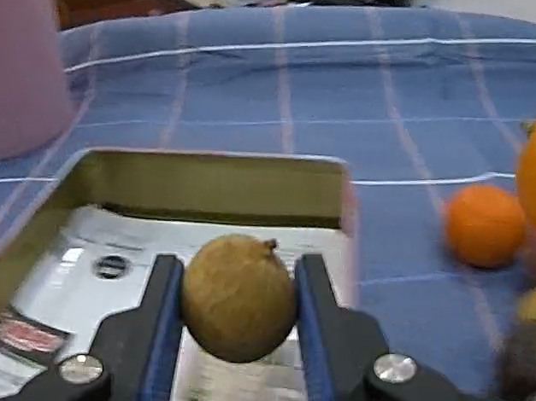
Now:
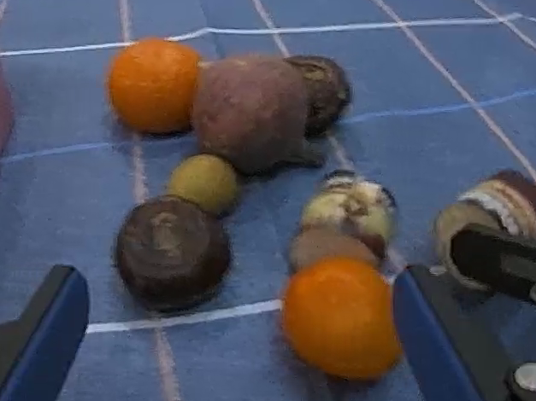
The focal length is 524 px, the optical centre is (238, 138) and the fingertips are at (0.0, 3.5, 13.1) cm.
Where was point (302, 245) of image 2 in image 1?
out of view
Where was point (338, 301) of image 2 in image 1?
out of view
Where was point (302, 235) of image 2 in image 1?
out of view
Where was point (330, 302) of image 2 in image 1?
out of view
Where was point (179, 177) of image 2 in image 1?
[529, 306]
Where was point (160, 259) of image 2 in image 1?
out of view
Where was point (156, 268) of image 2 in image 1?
out of view
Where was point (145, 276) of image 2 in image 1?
[535, 383]
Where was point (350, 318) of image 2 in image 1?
out of view
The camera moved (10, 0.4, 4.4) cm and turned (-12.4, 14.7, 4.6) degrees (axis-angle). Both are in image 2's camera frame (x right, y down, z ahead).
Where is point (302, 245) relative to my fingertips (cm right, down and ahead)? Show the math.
Match in image 1: out of view, so can't triangulate
Depth ≈ 16.5 cm
Right of the camera = (x − centre x) × depth ÷ focal length = (302 − 238) × 16.5 ÷ 524 = 2.0 cm
Down from the camera = (y − centre y) × depth ÷ focal length = (245 − 138) × 16.5 ÷ 524 = 3.4 cm
Offset = (right, down, depth) − fingertips = (2.0, 3.4, 16.5) − (0.0, 3.5, 13.1) = (2.0, -0.1, 3.4) cm
Between the fingers? no
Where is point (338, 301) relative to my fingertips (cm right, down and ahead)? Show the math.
Match in image 1: out of view, so can't triangulate
Depth ≈ 14.0 cm
Right of the camera ≈ 2.8 cm
Down from the camera ≈ 4.6 cm
Offset = (right, down, depth) − fingertips = (2.8, 4.6, 14.0) − (0.0, 3.5, 13.1) = (2.8, 1.1, 0.9) cm
Between the fingers? maybe
